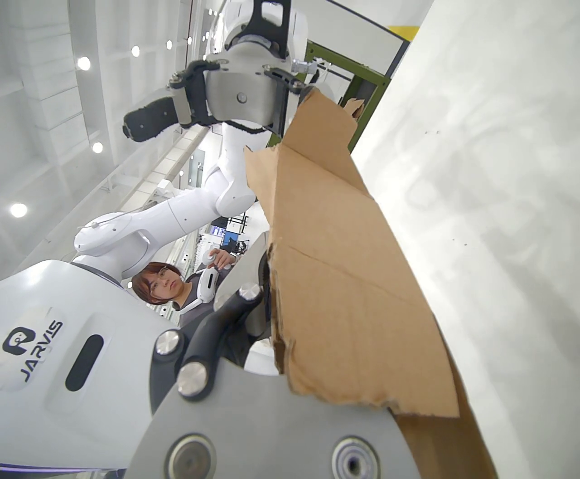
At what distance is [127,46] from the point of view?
418.6cm

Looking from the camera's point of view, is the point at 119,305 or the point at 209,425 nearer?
the point at 209,425

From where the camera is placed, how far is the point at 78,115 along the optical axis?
3.831 m

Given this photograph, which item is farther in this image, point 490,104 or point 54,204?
point 54,204

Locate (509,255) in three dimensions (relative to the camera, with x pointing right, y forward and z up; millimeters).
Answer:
(216, 183, -26)

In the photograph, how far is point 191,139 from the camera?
6431mm

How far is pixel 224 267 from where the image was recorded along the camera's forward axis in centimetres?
101.1

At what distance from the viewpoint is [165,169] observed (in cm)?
587.8

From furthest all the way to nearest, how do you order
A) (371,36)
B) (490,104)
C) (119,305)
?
1. (371,36)
2. (119,305)
3. (490,104)

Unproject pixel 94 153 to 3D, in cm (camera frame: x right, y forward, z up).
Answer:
(-389.0, 438.4, 155.4)

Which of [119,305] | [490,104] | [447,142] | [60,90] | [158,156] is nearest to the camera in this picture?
[490,104]

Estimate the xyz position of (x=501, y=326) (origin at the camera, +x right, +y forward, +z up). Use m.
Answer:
(0.203, 0.176, -0.091)

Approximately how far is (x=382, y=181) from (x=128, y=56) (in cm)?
622.7

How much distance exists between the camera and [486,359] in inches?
7.11

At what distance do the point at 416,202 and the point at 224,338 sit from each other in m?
0.337

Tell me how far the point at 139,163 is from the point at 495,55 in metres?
6.776

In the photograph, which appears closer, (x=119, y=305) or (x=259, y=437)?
(x=259, y=437)

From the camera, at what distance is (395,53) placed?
3.993 feet

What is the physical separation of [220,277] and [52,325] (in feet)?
2.601

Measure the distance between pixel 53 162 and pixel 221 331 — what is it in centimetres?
551.0

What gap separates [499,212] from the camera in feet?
0.655

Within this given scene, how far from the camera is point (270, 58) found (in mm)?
179

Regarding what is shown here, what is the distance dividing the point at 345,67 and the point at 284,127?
70.8 cm
